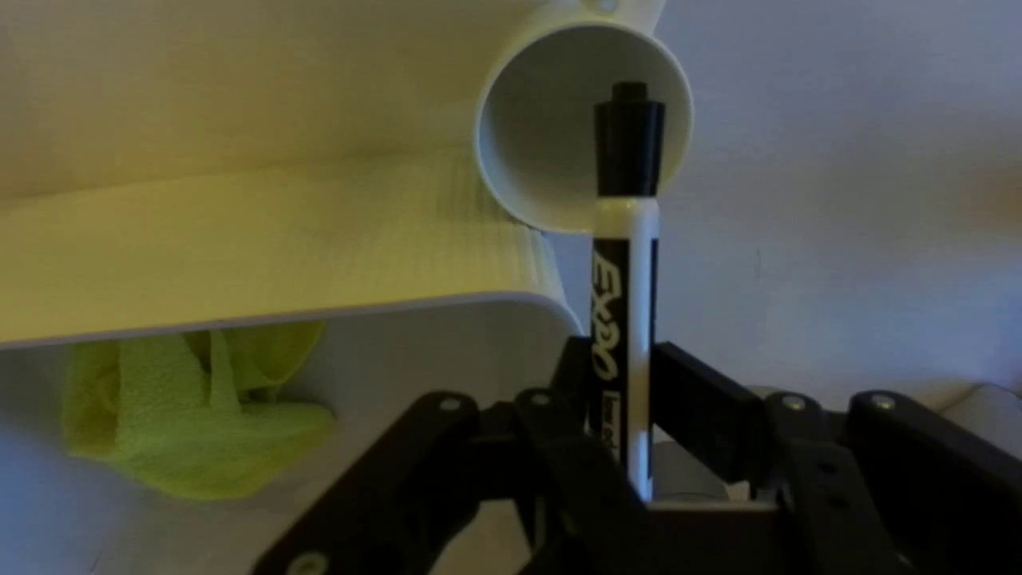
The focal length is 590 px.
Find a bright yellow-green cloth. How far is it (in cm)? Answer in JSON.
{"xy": [176, 416], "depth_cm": 32.6}
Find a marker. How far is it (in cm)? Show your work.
Pixel: (629, 116)
Edge pixels: (592, 290), (654, 292)
Size in the image = sqrt((654 - 592)**2 + (292 - 290)**2) = 62 px
Physical size ~ 1.5 cm
Depth = focal length * physical size / size in the image = 590 * 1.5 / 62 = 14.3 cm
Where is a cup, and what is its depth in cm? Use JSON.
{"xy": [584, 46], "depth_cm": 25.6}
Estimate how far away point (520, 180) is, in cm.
26.0
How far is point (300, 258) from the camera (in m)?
0.222
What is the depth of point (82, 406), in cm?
35.8
